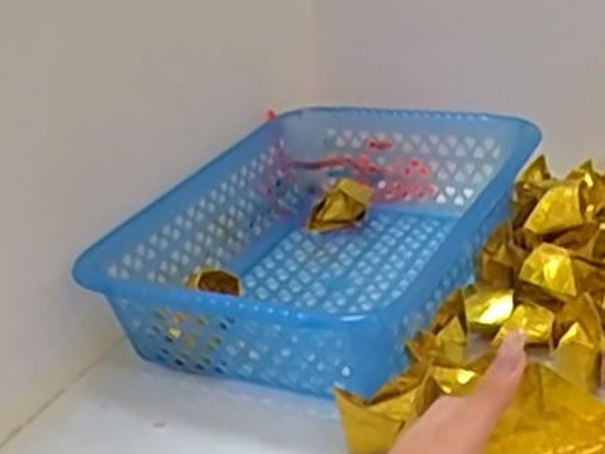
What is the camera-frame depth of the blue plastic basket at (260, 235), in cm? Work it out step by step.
Edges: (161, 365), (513, 116)
Physical span across the line of sight ≈ 32.1 cm
Apparent span = √((513 - 161)² + (365 - 116)²) = 431 px
Focal length ≈ 910 px
Distance = focal length · physical span / apparent span = 910 · 32.1 / 431 = 67.8 cm
